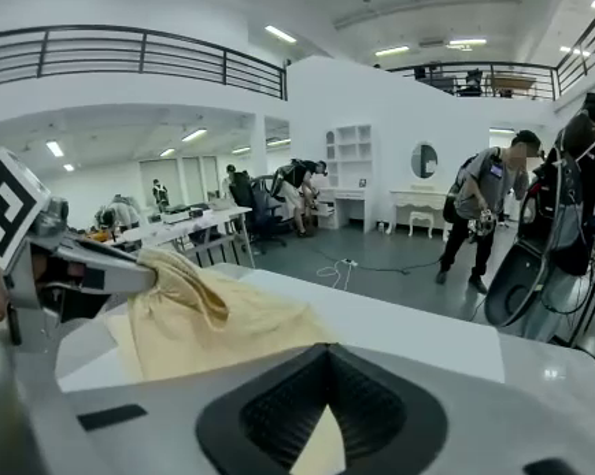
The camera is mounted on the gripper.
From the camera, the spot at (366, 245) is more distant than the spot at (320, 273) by 2.1 ft.
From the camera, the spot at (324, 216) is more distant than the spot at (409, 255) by 4.9 ft.
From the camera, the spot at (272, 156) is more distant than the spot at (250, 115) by 10.6 ft.
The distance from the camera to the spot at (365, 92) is 10.6 ft.
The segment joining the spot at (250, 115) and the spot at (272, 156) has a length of 10.7 ft.
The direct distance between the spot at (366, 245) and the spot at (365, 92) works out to 9.3 ft.
